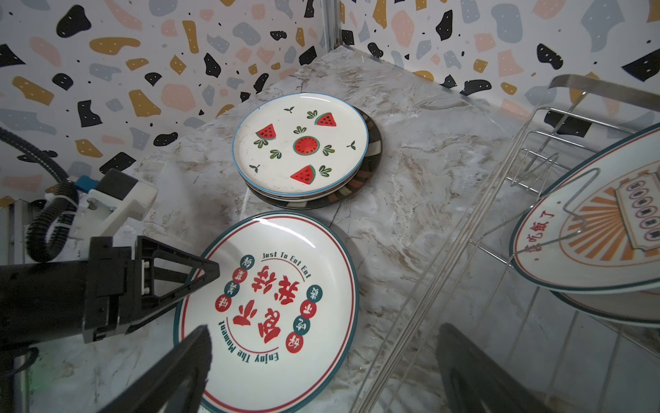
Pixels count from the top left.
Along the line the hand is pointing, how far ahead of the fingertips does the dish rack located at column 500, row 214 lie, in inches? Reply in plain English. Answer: Measured along the approach axis, the fingertips are short of the dish rack located at column 500, row 214 by 8.0 in.
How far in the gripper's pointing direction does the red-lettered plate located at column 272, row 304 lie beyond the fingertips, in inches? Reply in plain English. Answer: The forward distance from the fingertips along the tool axis to the red-lettered plate located at column 272, row 304 is 4.9 in.
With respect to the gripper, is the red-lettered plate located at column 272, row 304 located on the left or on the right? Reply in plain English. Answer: Relative to the gripper, the red-lettered plate located at column 272, row 304 is on the left.
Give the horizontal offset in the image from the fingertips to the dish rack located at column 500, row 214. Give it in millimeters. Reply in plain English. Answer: The horizontal offset in the image from the tool tip to the dish rack located at column 500, row 214 is 225 mm to the right.
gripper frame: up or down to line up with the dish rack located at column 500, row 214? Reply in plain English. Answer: To aim directly at the dish rack located at column 500, row 214, the end effector must shift, in its own frame, down.
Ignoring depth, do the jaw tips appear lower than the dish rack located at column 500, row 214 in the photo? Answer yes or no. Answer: Yes.
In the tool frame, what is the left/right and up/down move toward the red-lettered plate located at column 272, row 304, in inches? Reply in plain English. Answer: Aligning the claw with the red-lettered plate located at column 272, row 304 in gripper coordinates takes 2.4 in to the left and 4.8 in down.
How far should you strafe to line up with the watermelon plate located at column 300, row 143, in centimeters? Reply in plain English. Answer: I need to move sideways to line up with the watermelon plate located at column 300, row 143, and the move is 4.2 cm to the left.
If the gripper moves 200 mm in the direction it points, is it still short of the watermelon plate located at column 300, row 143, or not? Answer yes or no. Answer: yes
